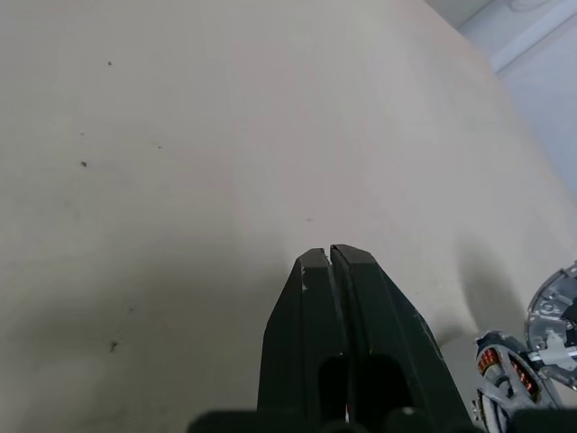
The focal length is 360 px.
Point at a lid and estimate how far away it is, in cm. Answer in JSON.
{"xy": [552, 320], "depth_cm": 18.5}
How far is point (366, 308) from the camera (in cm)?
6.8
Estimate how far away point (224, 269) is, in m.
0.13
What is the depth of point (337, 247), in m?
0.09
